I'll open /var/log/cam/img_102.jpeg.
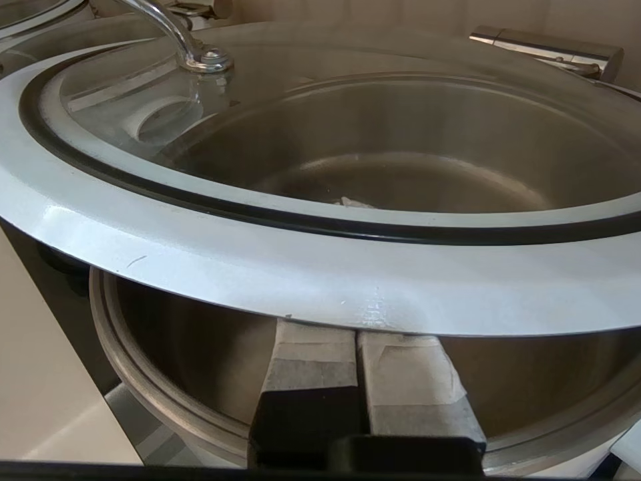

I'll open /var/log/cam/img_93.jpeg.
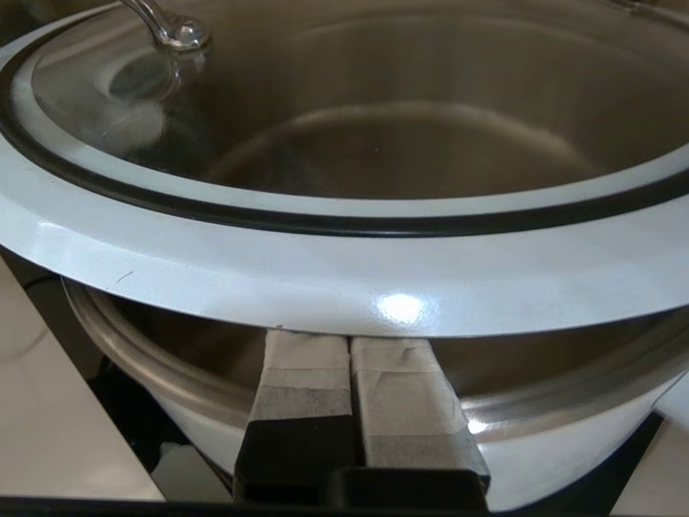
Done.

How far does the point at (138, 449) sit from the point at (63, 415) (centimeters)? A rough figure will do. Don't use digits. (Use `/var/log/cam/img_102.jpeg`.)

Seven centimetres

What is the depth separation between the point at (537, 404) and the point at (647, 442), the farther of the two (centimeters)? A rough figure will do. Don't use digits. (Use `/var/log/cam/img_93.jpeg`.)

Twelve centimetres

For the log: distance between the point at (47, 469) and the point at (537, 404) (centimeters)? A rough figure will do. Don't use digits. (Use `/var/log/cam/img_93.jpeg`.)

Twenty-six centimetres

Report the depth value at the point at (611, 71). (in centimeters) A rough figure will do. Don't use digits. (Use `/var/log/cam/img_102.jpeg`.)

Thirty centimetres

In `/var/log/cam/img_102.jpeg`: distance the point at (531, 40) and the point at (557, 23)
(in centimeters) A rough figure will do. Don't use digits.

Five centimetres

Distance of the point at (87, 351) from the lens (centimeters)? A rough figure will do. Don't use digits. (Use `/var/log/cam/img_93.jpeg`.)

Thirty centimetres

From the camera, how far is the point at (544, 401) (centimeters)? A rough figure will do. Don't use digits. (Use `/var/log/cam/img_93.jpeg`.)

Thirteen centimetres

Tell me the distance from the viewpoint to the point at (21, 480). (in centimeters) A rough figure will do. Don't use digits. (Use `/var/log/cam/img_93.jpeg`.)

Twenty-four centimetres

